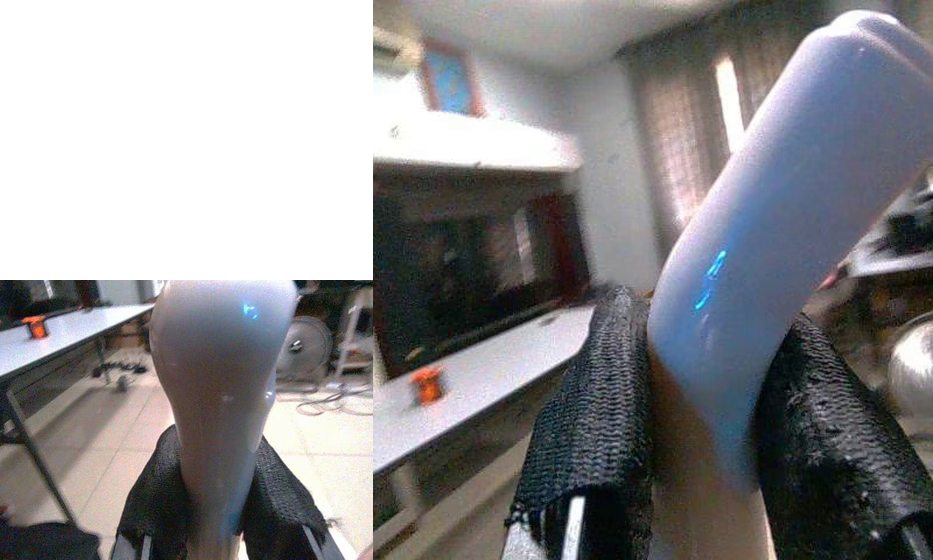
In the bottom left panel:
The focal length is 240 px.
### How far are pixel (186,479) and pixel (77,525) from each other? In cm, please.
about 96 centimeters

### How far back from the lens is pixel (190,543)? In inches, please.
about 3 inches

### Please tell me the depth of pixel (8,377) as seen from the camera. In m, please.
about 0.66 meters

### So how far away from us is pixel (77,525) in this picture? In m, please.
about 0.86 meters

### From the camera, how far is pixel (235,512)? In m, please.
about 0.06 meters

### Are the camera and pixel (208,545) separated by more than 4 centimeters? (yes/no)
yes

